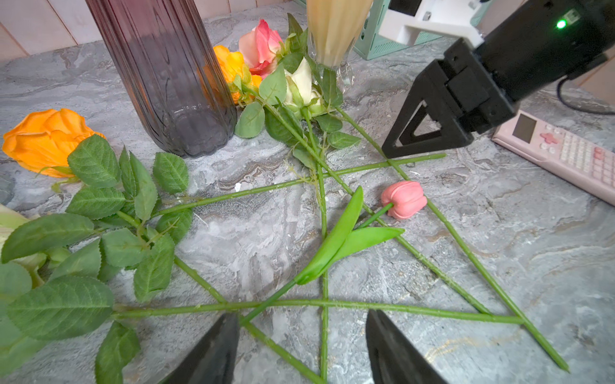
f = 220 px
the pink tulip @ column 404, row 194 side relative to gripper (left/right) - right
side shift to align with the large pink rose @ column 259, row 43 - left: 55 mm
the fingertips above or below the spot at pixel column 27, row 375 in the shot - above
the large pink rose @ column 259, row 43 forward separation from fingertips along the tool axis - 272 mm
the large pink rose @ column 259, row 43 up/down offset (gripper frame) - up: 128 mm
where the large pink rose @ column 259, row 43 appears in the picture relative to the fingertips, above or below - above
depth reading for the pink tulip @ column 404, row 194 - 210 mm
